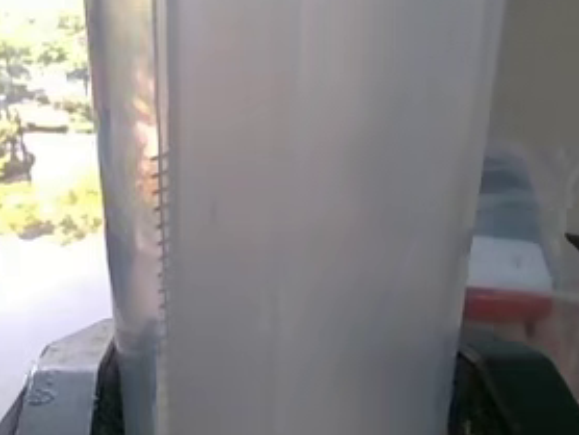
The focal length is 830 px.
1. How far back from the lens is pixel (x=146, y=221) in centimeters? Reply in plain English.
It's 7.1 centimetres away.
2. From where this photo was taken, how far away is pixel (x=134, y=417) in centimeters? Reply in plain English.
About 7.7 centimetres from the camera.
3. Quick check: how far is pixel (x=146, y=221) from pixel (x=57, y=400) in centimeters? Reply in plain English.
Close to 1.9 centimetres.
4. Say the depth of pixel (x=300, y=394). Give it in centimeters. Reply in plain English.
Pixel (x=300, y=394) sits about 7.1 centimetres away.
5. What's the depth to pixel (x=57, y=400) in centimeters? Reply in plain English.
Approximately 7.2 centimetres.
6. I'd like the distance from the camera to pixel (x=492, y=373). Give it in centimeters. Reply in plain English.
Roughly 7.8 centimetres from the viewpoint.
